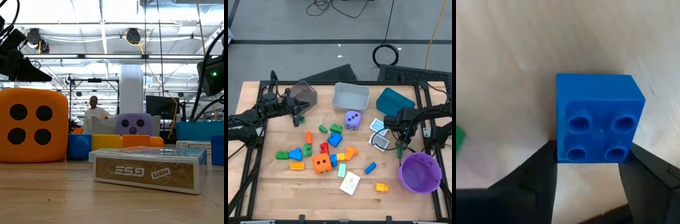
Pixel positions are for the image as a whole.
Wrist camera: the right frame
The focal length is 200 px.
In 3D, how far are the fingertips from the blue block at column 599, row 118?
0.037 m

